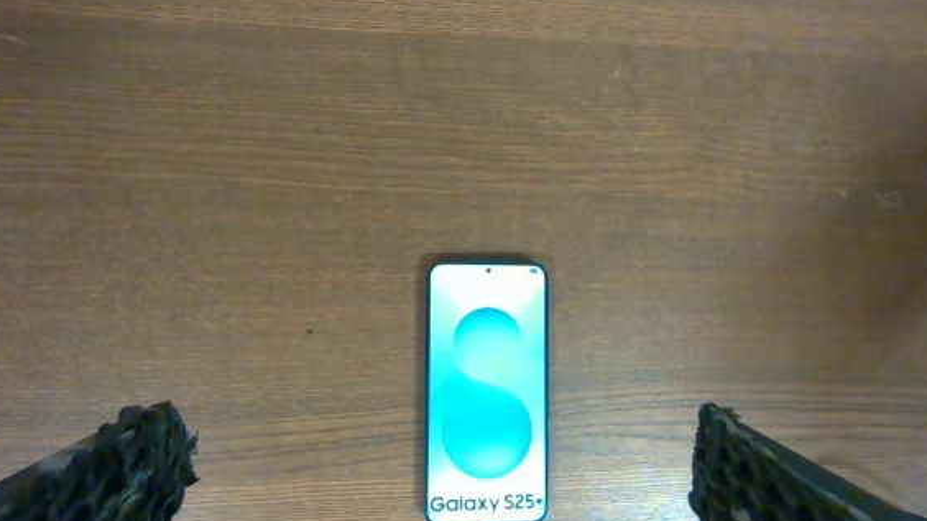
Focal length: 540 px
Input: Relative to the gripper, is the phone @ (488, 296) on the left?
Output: Nope
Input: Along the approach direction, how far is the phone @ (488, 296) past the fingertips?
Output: Around 214 mm to go.
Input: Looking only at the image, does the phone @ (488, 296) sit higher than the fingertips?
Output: Yep.
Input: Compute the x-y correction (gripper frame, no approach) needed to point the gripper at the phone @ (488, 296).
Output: Go 23 mm right and 100 mm down.
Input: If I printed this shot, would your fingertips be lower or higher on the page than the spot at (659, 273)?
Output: In the shot, the fingertips appear lower than the spot at (659, 273).
